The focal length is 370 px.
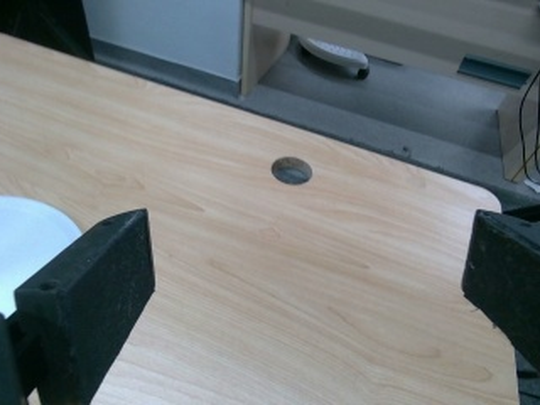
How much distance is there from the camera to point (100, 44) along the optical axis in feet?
5.651

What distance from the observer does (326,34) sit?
4.435 ft

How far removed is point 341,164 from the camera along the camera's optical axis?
45.7 centimetres

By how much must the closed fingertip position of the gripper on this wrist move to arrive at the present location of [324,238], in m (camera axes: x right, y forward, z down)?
(0.045, 0.261, 0.031)

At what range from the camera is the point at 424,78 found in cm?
195.9

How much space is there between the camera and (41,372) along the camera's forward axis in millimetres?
62

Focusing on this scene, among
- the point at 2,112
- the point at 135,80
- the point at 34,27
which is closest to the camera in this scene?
the point at 2,112

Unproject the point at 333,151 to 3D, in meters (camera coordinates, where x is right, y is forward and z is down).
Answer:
(0.082, 0.473, -0.067)

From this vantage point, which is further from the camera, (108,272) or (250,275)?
(250,275)

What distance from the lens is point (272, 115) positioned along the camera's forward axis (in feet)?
5.188

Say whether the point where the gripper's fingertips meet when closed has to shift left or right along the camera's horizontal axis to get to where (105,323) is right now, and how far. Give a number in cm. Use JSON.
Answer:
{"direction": "left", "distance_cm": 4.4}

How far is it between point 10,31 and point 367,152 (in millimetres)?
1517

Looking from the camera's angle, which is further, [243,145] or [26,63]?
[26,63]

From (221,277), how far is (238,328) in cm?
5.0

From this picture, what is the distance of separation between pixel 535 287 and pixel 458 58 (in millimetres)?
1405

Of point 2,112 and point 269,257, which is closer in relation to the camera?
point 269,257

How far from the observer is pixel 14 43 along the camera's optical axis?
22.83 inches

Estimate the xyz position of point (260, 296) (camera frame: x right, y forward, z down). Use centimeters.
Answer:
(-0.8, 32.3, 8.2)

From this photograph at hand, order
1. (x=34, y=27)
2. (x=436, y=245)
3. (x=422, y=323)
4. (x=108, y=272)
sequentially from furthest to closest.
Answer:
(x=34, y=27) > (x=436, y=245) > (x=422, y=323) > (x=108, y=272)

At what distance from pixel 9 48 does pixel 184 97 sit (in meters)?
0.298

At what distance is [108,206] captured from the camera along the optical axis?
37.4 centimetres

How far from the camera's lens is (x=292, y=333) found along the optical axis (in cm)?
30.2

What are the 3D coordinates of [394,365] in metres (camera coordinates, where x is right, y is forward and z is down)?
(0.100, 0.292, 0.131)

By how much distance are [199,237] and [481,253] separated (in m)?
0.298

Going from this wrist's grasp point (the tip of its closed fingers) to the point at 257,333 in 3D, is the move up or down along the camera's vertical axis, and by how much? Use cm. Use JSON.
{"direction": "down", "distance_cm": 10.0}

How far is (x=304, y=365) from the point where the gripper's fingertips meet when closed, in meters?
0.212

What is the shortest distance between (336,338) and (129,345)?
0.541 ft
